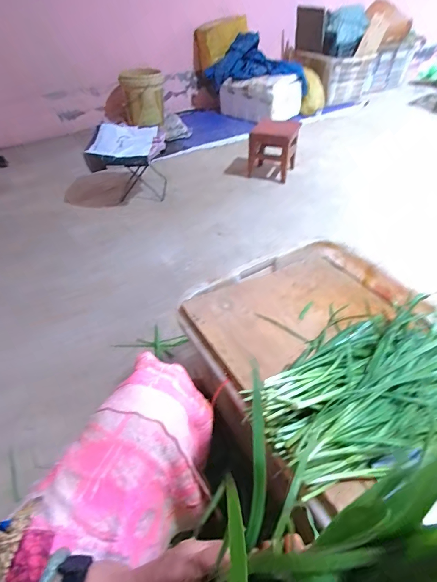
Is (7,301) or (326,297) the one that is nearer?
(326,297)

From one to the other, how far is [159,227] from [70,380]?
36.06 inches

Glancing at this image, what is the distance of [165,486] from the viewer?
0.481m

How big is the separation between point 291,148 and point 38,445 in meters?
1.839

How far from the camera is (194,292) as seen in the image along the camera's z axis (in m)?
0.745

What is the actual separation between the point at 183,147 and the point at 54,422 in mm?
2064

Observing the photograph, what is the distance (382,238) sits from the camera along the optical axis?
209.7cm

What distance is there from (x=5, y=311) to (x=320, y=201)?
177.5 cm

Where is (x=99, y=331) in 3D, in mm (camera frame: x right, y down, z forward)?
(-402, 138, 1139)

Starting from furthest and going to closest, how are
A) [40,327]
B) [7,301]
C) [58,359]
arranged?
[7,301] → [40,327] → [58,359]

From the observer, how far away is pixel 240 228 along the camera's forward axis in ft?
5.137

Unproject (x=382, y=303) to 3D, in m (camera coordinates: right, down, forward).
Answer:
(0.367, 0.027, 0.754)

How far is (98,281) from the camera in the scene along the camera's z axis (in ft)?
4.490

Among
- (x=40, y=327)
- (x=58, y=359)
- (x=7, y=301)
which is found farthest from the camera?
(x=7, y=301)

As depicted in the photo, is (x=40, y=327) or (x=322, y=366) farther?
(x=40, y=327)

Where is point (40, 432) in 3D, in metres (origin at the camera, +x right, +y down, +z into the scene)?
(-0.479, 0.382, 0.908)

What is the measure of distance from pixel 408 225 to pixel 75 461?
2.440m

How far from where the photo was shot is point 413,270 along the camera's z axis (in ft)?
6.590

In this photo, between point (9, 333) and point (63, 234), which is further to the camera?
point (63, 234)

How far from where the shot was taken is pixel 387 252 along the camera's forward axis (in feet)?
6.685

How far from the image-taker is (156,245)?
1.507m

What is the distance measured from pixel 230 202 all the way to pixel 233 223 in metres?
0.196

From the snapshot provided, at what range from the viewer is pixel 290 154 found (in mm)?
1929
